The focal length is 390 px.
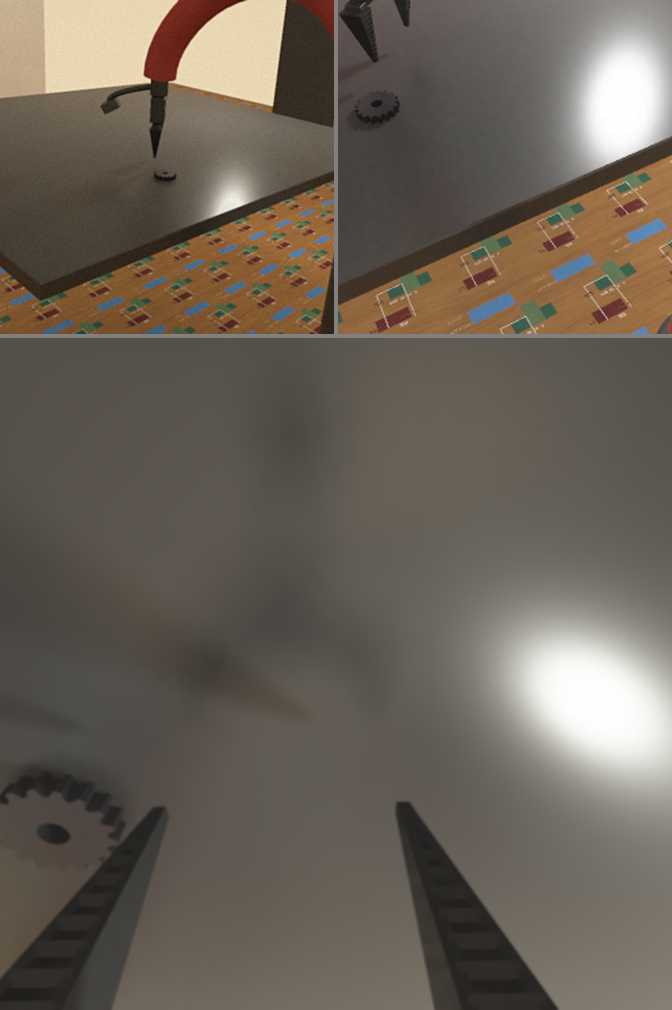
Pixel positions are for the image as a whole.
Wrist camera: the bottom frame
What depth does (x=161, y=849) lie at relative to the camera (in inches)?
6.94

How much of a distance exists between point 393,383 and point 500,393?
27 millimetres

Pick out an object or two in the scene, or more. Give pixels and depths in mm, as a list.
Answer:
- gear [61, 807]: 145 mm

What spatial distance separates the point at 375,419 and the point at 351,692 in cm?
8.3

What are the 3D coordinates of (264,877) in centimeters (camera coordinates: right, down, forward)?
(-3.6, 10.2, 19.2)

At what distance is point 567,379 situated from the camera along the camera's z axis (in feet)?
0.333

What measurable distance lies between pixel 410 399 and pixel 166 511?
0.233 ft

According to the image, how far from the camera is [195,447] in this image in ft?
0.327

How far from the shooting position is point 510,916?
22.6 cm

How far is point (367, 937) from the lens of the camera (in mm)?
227

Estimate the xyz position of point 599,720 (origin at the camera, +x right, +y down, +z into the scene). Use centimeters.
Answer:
(10.1, 1.8, 15.9)

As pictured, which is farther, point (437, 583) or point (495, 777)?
point (495, 777)

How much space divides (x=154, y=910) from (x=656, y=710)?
0.815 feet

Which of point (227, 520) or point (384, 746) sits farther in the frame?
point (384, 746)

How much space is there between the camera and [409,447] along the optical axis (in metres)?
0.105

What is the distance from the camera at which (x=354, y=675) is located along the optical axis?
0.139m

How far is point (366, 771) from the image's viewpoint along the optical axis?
0.162m

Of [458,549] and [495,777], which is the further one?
[495,777]
